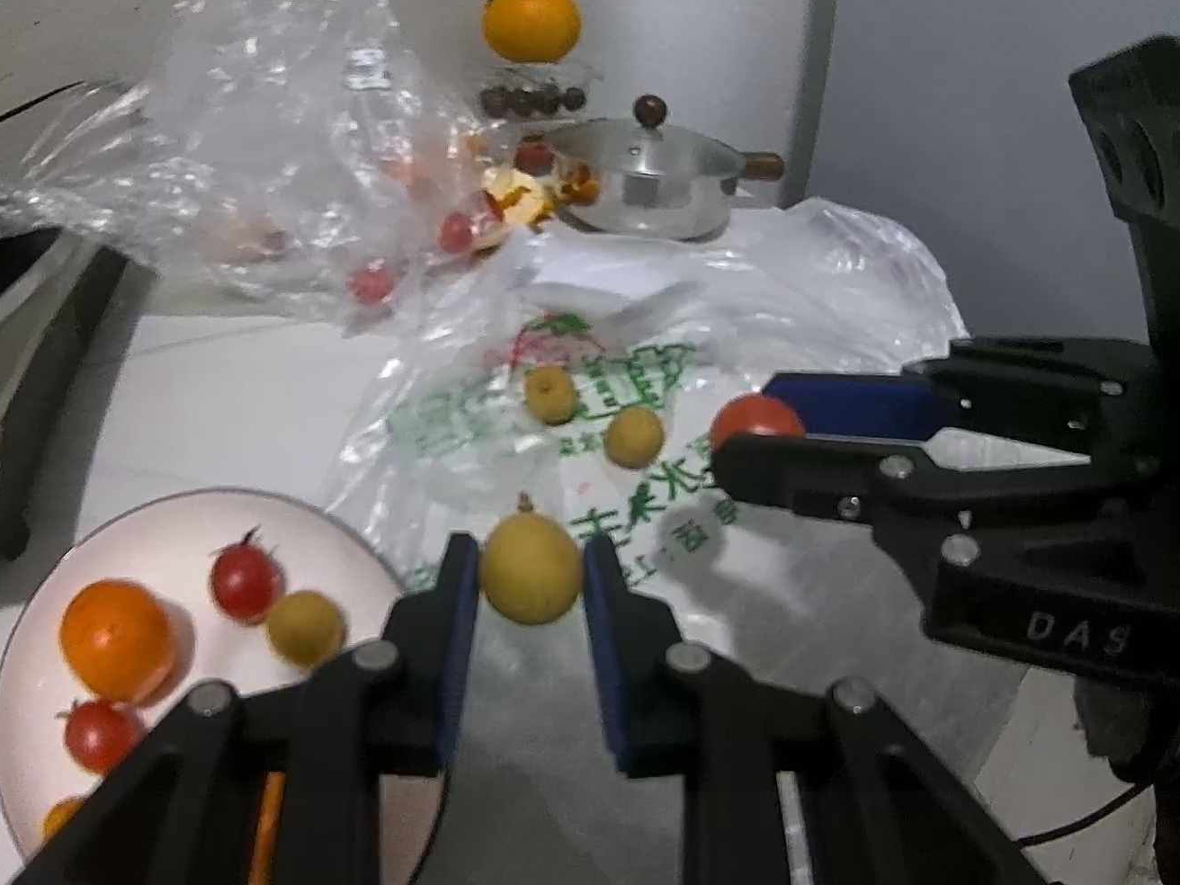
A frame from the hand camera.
<question>Which way in the image, up or down, should the robot move the printed plastic bag near 621,375 to put it at the yellow longan?</question>
<answer>Down</answer>
<question>Is the yellow longan too wide for a parallel gripper with a 4 cm stroke? Return a boolean.</question>
<answer>False</answer>
<question>The printed plastic bag near 621,375 is the target. Which way does the white plate near 171,519 have to move in the image to reach it, right or left?</question>
<answer>Right</answer>
<question>Would carrying the white plate near 171,519 to the yellow longan move it farther from the camera or closer to the camera?</question>
<answer>Closer</answer>
<question>Find the yellow longan in the image. Is the white plate near 171,519 to the right or left of it?</question>
<answer>Left</answer>
